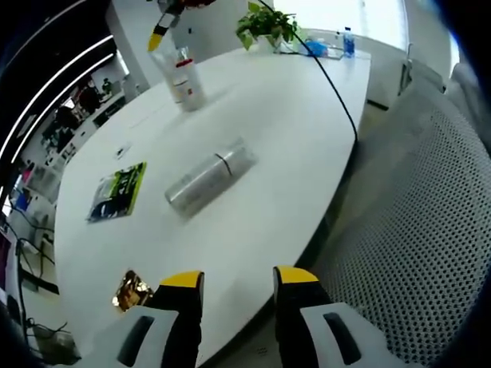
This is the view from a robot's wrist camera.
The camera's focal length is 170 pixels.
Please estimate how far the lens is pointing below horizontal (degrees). 51
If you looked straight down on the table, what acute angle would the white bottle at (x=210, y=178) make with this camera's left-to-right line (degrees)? 41
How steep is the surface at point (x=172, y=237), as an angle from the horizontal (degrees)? 0
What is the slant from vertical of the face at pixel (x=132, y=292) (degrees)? 90
